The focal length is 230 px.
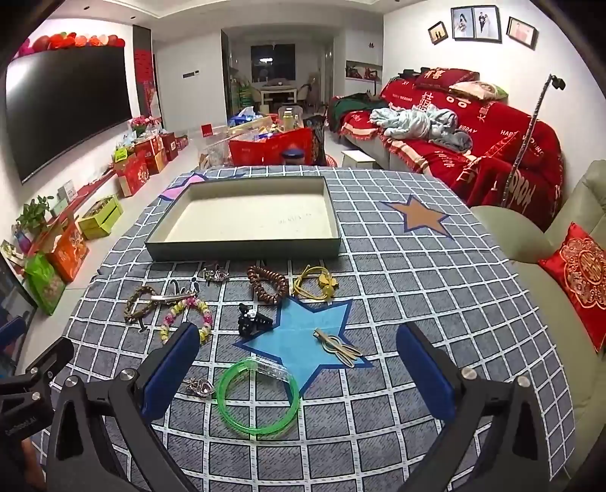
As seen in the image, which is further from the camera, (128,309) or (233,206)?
(233,206)

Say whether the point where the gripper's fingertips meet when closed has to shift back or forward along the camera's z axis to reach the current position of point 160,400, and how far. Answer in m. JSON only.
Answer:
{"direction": "back", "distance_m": 0.067}

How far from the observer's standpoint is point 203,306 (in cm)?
25.5

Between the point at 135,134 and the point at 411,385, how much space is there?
3297mm

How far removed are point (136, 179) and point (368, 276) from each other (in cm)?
244.9

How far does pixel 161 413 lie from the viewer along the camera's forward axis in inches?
2.39

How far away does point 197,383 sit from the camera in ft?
0.623

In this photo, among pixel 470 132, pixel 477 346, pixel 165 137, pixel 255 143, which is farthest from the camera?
pixel 165 137

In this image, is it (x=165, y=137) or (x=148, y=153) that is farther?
(x=165, y=137)

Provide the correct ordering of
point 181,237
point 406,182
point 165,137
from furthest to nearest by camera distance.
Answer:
point 165,137
point 406,182
point 181,237

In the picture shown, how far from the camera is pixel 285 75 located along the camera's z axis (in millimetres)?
4413

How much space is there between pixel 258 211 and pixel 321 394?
317mm

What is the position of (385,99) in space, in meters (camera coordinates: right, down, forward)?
(1.147, -2.064, 2.333)

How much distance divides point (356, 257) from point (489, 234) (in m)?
0.334

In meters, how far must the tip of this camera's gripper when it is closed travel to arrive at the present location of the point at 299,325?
0.120

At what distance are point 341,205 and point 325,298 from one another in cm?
22.4

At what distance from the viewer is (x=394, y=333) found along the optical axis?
23.1 cm

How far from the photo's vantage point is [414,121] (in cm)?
122.2

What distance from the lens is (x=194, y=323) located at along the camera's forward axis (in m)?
0.243

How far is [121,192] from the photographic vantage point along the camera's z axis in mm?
1790

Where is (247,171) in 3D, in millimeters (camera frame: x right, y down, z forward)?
(-127, -225, 562)

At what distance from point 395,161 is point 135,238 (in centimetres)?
159.0

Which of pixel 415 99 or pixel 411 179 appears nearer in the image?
pixel 411 179

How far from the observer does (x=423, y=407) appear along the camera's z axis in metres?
0.165

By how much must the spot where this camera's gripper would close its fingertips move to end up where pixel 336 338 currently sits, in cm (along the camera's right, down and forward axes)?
(4.0, 4.7, 10.2)

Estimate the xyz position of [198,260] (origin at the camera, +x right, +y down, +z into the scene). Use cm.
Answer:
(-14.4, 0.2, 32.1)

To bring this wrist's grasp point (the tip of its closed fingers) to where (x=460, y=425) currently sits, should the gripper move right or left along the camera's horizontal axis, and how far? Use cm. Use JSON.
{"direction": "right", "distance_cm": 4.3}
